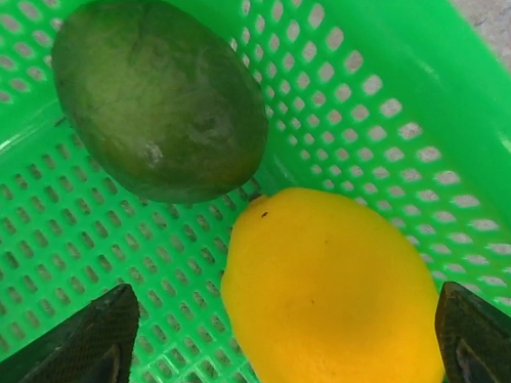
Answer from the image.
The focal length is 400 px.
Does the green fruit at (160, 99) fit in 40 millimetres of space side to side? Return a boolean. false
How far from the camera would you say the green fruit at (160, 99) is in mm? about 113 millimetres
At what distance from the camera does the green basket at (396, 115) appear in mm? about 99 millimetres
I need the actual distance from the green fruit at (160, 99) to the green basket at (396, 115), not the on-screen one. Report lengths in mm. about 64 millimetres
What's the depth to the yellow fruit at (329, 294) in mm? about 110 millimetres
